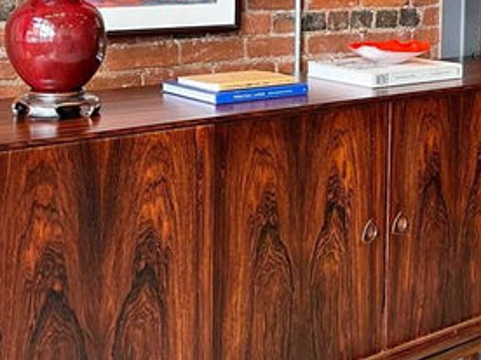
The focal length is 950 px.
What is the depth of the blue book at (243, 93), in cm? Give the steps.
Endpoints: (163, 94), (306, 94)
Physical span ≈ 34.9 cm
Apparent span = 306 - 163 = 143 px
Distance = focal length × physical span / apparent span = 950 × 34.9 / 143 = 231.9 cm
